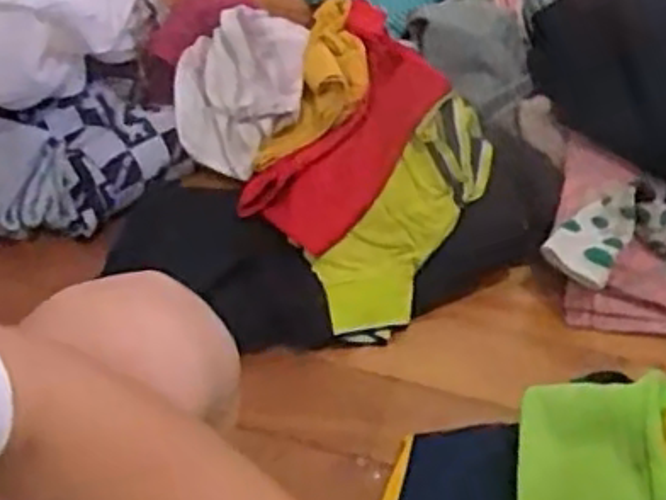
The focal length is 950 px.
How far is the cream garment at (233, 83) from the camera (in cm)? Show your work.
Edge pixels: (241, 5), (241, 181)
True size ≈ 19.9 cm
Apparent size = 181 − 5 = 176 px
Depth = focal length × true size / apparent size = 950 × 19.9 / 176 = 107.4 cm
